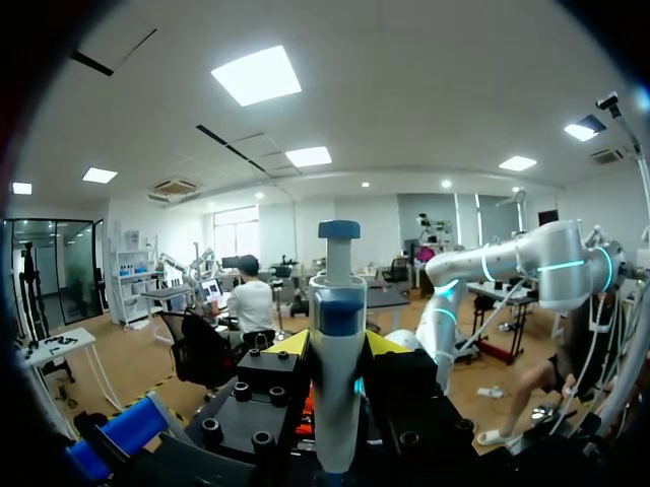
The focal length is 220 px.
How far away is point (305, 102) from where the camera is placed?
66.24 inches

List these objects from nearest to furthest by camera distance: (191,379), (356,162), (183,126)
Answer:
(191,379)
(183,126)
(356,162)

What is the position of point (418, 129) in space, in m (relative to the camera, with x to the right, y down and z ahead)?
(1.025, -1.530, 2.184)

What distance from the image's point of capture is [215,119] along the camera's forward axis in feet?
5.346

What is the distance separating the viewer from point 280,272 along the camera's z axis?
3.138 metres

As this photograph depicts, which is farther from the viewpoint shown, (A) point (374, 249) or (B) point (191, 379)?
(A) point (374, 249)

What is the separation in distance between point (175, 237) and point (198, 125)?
12.935 feet

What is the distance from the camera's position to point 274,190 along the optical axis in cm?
424.7

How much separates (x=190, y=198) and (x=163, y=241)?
1.353 m

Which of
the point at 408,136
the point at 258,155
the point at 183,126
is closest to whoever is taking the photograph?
the point at 183,126

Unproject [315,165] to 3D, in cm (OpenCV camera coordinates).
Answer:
(-33.8, -149.6, 344.0)

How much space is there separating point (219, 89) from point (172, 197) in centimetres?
362.2

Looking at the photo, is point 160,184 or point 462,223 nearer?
point 160,184

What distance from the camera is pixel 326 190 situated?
4674 mm

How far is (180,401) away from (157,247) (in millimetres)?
4078

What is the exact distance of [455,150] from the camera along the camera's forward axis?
2646mm

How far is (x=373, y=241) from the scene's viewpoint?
202.87 inches

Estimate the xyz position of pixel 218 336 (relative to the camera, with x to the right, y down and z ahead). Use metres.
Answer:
(-0.737, 0.523, 1.153)

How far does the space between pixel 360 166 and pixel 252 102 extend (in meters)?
2.456

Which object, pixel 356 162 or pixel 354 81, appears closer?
pixel 354 81

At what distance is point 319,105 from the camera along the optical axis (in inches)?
68.37

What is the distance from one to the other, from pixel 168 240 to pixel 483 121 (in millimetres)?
6455

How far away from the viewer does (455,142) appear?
2398mm
